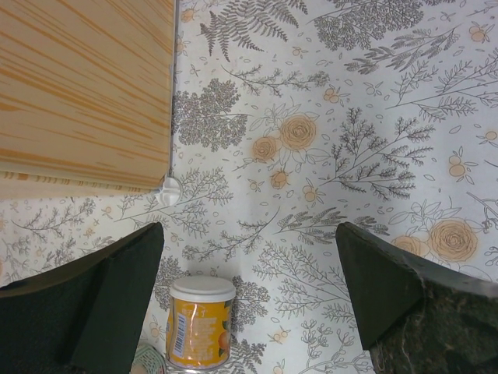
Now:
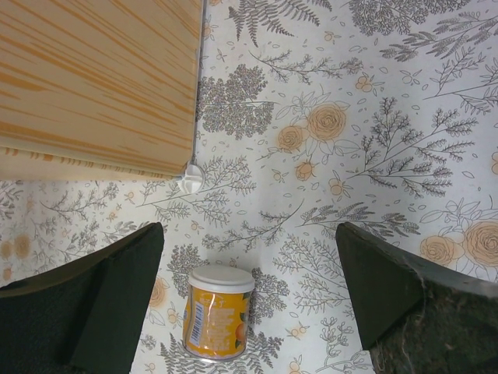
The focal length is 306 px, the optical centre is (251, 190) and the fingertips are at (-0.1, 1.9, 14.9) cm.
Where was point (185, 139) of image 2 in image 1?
[161, 153]
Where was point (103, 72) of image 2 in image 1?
[77, 90]
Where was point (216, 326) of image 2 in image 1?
[199, 336]
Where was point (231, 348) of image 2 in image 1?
[215, 357]
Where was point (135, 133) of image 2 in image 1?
[112, 149]
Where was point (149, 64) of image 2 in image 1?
[123, 81]
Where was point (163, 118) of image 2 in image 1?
[138, 132]
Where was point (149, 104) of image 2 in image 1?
[125, 119]
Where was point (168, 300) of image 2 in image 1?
[150, 314]
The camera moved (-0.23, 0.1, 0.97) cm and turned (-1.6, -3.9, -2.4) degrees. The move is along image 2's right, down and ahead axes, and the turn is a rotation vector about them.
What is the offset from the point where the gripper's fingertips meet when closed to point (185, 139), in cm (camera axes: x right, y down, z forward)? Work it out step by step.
In image 1: (161, 153)
Lens distortion: small
With the camera's turn undone = (161, 153) rotated by (1.6, 3.9, 2.4) degrees = (185, 142)
Disparity in y = 142 - 139 = 3 px, too small to triangulate
Depth ≈ 35.3 cm
Right of the camera = (x - centre x) * depth / focal length = (185 - 251) * 35.3 / 306 = -7.6 cm
Down from the camera = (y - centre y) * depth / focal length = (139 - 190) * 35.3 / 306 = -5.9 cm
Offset = (right, down, depth) - fingertips = (-7.6, -5.9, 35.3) - (-0.1, 1.9, 14.9) = (-7.5, -7.8, 20.4) cm
Between the fingers? no
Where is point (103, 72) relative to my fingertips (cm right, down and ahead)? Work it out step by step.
In image 1: (77, 90)
Lens distortion: small
With the camera's turn undone = (77, 90) rotated by (1.6, 3.9, 2.4) degrees = (106, 78)
Disparity in y = 78 - 72 = 6 px, too small to triangulate
Depth ≈ 24.5 cm
Right of the camera ≈ -12.1 cm
Down from the camera ≈ -9.6 cm
Offset = (right, down, depth) - fingertips = (-12.1, -9.6, 24.5) - (-0.1, 1.9, 14.9) = (-12.0, -11.5, 9.6) cm
Between the fingers? no
